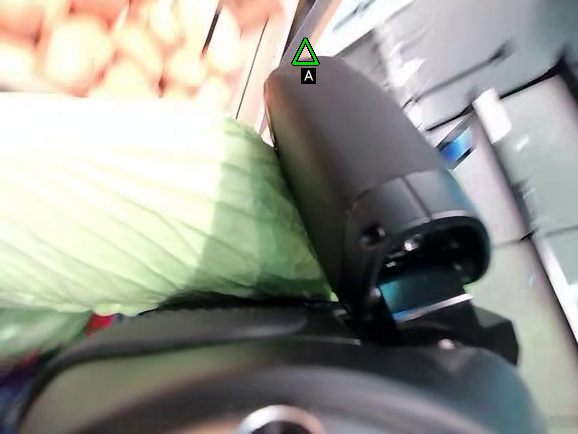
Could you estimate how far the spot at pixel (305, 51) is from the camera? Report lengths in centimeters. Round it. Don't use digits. forty-seven centimetres
